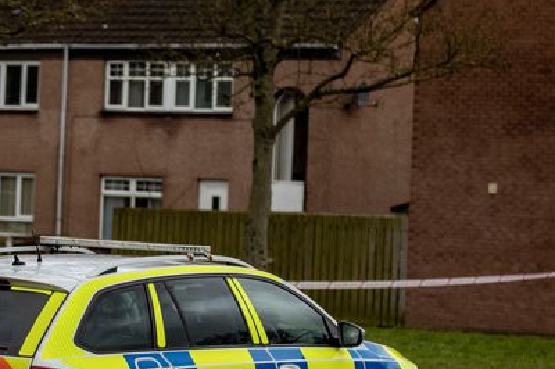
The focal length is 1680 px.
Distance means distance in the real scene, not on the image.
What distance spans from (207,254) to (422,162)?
2270 cm

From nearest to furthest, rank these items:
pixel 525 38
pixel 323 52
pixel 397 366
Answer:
pixel 397 366 < pixel 525 38 < pixel 323 52

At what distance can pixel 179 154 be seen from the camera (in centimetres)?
4305

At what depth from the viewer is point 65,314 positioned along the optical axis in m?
9.56

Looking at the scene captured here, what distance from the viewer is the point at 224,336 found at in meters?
10.7

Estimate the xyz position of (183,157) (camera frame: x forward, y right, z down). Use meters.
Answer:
(42.99, -2.39, -0.69)

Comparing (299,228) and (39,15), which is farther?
(299,228)

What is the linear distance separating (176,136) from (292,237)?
9.67 m

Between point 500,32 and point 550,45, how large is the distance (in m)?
0.96

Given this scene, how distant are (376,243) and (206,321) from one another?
23.1 metres

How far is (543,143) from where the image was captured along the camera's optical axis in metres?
32.1

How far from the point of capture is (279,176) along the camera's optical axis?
42.8m

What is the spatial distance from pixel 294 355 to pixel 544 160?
21557mm

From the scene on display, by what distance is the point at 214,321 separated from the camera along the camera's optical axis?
35.1ft

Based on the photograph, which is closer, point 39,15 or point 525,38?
point 39,15

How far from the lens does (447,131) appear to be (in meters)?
33.3

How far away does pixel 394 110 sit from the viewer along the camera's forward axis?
43.5 meters

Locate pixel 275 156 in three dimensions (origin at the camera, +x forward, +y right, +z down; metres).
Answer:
(42.86, -0.06, -0.72)

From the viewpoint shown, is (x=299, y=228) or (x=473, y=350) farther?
(x=299, y=228)

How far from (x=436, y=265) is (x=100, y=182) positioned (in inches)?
531

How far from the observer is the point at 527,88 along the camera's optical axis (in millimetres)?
32312

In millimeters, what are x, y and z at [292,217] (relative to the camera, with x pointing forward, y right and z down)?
(34106, 292, 660)

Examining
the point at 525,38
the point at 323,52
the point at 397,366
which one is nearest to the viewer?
the point at 397,366
